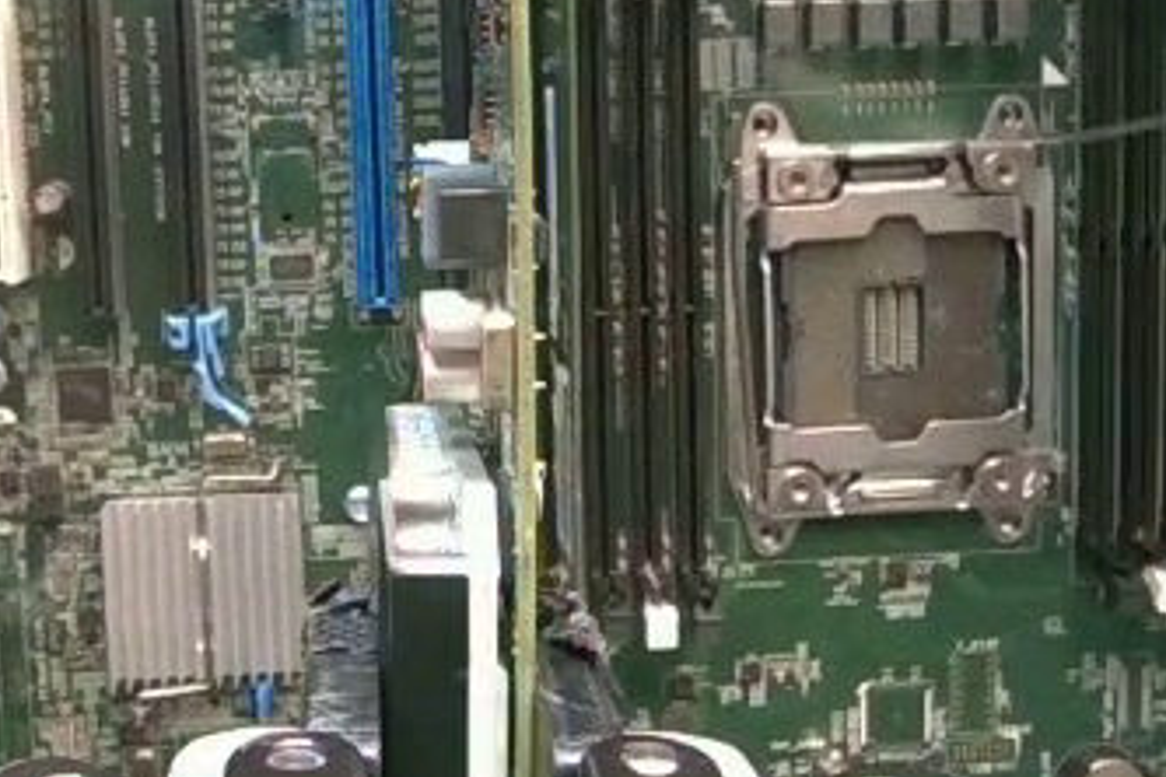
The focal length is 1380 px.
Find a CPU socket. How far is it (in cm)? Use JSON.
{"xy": [887, 285], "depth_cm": 30.9}
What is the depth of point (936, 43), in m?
0.30
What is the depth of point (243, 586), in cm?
30.9
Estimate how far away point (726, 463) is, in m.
0.31
